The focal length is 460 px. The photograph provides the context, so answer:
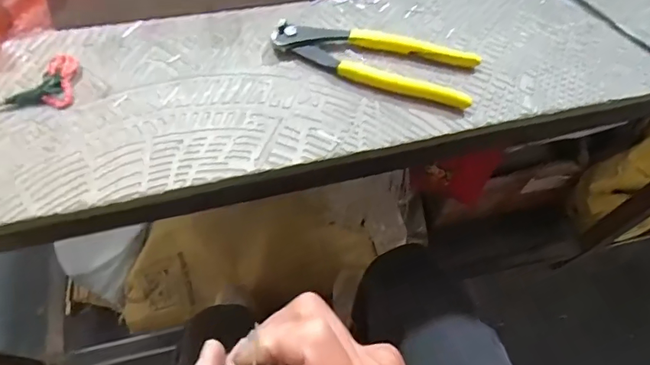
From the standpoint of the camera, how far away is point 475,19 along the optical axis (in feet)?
1.353

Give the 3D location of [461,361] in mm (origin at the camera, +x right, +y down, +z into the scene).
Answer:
(135, 177, 458)

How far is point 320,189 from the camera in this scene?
1.017 m

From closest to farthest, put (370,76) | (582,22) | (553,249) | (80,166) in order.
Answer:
(80,166) < (370,76) < (582,22) < (553,249)

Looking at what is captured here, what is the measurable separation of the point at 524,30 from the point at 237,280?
32.26 inches

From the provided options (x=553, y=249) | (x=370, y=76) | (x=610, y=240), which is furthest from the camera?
(x=553, y=249)

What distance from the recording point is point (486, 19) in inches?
16.24

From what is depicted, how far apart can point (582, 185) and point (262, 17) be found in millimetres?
907

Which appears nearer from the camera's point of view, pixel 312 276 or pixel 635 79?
pixel 635 79

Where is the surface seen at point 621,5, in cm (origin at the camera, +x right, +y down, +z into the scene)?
(27.8, -16.6, 43.5)

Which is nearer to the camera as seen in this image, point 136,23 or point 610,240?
point 136,23

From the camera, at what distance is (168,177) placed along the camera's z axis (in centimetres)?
33.2

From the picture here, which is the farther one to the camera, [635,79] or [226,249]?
[226,249]

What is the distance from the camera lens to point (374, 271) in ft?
1.876

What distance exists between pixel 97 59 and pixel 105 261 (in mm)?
748

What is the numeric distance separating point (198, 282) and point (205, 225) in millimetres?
124

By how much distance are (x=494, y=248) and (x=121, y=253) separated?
0.924 meters

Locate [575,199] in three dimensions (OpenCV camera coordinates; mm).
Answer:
(562, 38, 1042)

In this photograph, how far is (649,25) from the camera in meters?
0.428

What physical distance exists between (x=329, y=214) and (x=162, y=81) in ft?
2.248

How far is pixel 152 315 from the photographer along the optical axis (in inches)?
39.25

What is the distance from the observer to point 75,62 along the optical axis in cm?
37.1

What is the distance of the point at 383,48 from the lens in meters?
0.392
